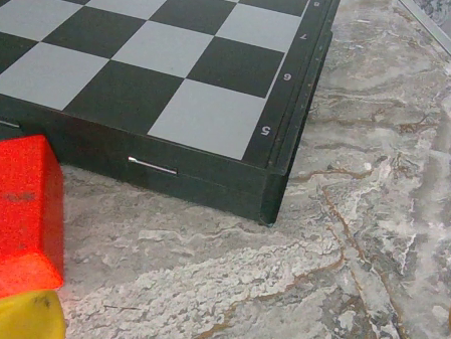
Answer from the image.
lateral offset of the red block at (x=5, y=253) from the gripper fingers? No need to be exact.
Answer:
9 cm to the left
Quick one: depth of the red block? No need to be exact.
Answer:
13 cm
